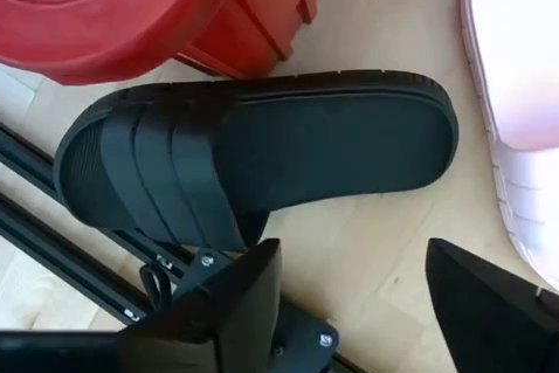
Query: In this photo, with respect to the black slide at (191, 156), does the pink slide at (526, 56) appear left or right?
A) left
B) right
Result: B
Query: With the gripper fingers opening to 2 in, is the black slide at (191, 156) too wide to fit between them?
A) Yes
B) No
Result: A
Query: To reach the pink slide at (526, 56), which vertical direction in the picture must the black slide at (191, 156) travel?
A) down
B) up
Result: B
